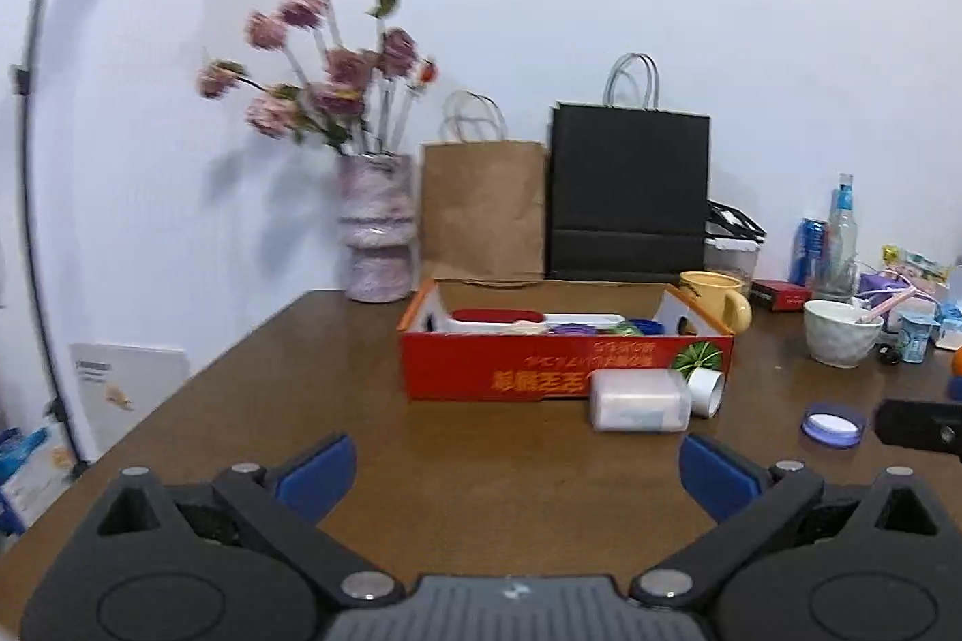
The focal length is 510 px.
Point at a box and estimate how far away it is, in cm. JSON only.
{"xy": [444, 366], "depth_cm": 46.8}
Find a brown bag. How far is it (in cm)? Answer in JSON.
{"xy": [481, 218], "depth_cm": 80.9}
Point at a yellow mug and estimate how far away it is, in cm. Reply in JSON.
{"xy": [716, 291], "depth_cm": 66.9}
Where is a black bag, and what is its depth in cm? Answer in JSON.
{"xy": [625, 212], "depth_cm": 76.8}
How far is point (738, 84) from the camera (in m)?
0.81
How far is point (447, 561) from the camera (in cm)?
27.9
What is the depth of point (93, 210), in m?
0.84
